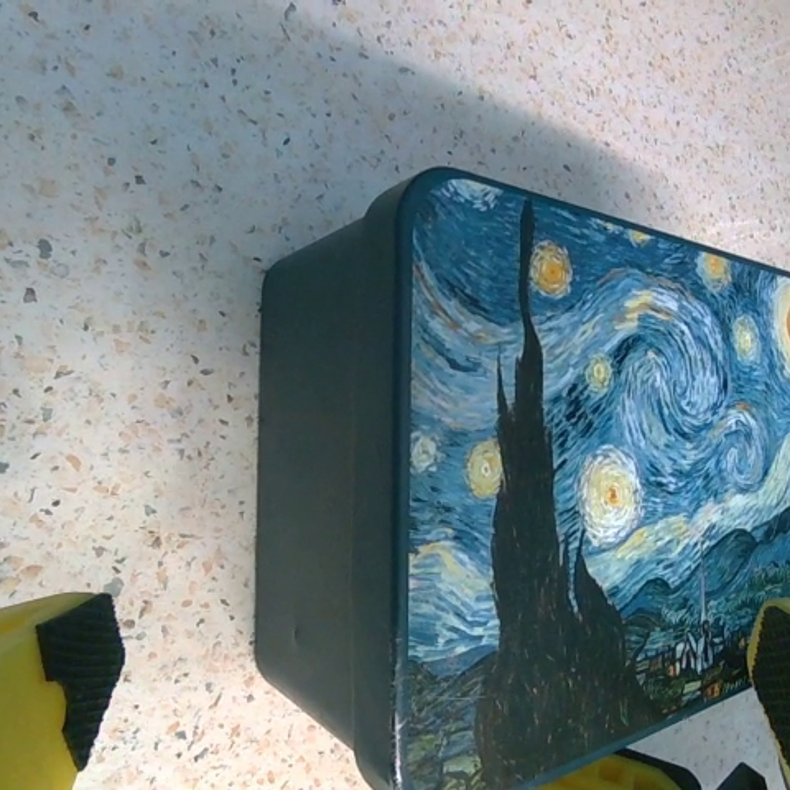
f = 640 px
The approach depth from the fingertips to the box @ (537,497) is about 4.6 centimetres.
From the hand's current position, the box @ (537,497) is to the right.
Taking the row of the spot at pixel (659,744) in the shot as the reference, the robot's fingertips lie above it.
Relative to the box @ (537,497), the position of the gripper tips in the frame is lower.
